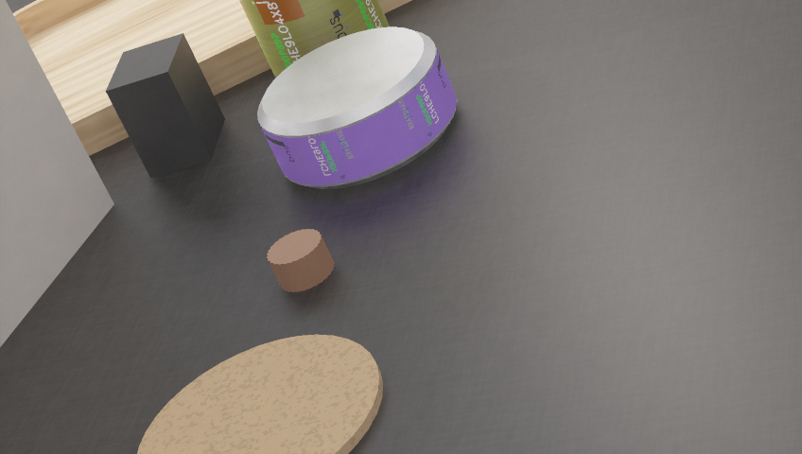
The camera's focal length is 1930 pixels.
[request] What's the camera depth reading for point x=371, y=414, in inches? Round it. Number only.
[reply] 27
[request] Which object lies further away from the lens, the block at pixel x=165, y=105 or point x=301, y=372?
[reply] block at pixel x=165, y=105
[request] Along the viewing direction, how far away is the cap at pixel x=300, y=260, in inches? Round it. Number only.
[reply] 30
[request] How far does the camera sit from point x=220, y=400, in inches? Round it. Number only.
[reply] 29
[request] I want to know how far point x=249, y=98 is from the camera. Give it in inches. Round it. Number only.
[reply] 38
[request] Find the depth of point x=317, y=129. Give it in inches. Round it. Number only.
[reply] 32
